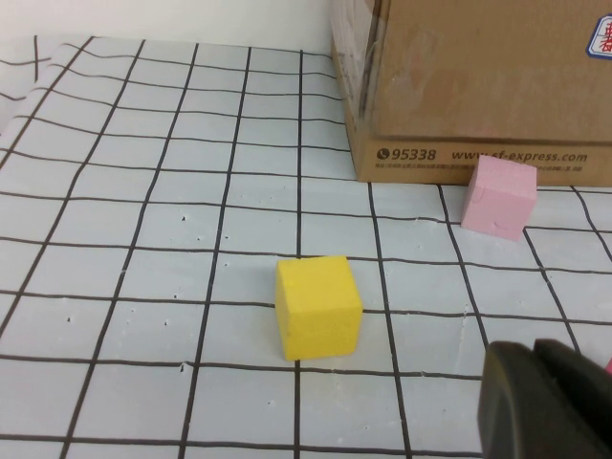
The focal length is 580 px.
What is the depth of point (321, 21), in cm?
53.6
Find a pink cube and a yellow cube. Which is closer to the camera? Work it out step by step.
Pink cube: pixel (502, 191), depth ~ 34.4 cm
Yellow cube: pixel (319, 308), depth ~ 26.4 cm
Compare the depths: 26.4 < 34.4
Closer: yellow cube
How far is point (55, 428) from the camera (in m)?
0.248
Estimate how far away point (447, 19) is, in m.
0.318
